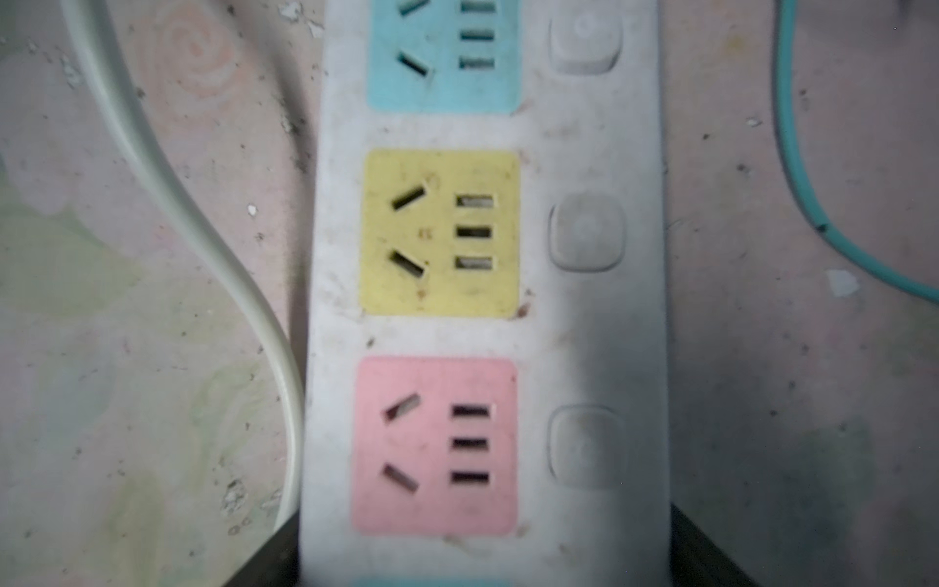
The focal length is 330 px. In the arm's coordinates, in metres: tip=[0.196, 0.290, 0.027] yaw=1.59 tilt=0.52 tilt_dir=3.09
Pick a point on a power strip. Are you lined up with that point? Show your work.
Power strip: at (412, 504)
Where the gripper would land: (473, 473)
Gap right in the picture ≈ -0.013 m
Gap up in the picture ≈ 0.016 m (measured parallel to the ground, though from here the point appears below the landing spot)
Picture right, in the arm's axes = (cos(yaw), sin(yaw)) = (cos(1.59), sin(1.59)) = (-0.019, 1.000)
Picture up, in the arm's axes = (-sin(yaw), cos(yaw)) = (-1.000, -0.019)
Move = gap right × picture right + gap up × picture up = -0.013 × (-0.019, 1.000) + 0.016 × (-1.000, -0.019) = (-0.016, -0.013) m
Target = tip + move = (0.196, 0.290) + (-0.016, -0.013) = (0.180, 0.277) m
Distance to move = √((-0.016)² + (-0.013)²) = 0.021 m
Lined up (within 0.02 m)? 0.021 ≥ 0.02, so no
